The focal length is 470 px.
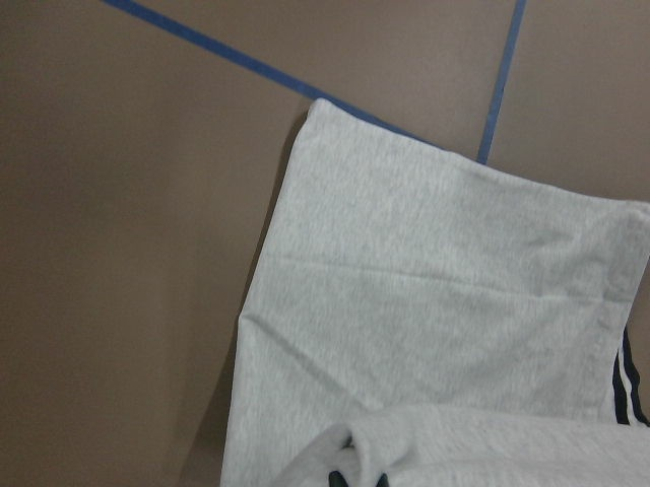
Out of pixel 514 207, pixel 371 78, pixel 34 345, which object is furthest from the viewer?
pixel 514 207

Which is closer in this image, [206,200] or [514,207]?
[206,200]

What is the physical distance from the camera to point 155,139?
332 mm

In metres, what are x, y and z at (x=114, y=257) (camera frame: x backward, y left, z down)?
(-0.317, 0.142, 0.007)

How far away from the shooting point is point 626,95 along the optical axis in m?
0.46

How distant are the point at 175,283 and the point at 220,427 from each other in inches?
4.07

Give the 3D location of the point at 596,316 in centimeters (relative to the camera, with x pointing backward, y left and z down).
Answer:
(-41.7, -23.9, 6.2)

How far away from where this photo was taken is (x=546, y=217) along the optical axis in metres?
0.41

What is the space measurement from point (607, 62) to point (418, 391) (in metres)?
0.37

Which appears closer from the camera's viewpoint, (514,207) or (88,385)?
(88,385)

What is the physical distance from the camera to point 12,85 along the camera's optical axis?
31.0cm

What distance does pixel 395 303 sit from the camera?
0.37 meters

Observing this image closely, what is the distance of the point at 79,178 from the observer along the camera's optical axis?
1.037ft

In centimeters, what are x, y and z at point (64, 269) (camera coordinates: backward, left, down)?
(-30.8, 17.0, 1.5)

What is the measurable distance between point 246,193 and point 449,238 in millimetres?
168

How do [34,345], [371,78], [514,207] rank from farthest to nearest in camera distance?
[514,207] → [371,78] → [34,345]

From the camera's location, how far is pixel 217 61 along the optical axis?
1.150ft

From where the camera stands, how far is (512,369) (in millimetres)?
390

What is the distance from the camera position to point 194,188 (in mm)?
336

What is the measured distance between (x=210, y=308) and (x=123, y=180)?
0.11 m

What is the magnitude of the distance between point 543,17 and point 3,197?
1.548 ft

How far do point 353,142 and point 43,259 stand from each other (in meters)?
0.23

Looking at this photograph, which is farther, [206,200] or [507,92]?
[507,92]
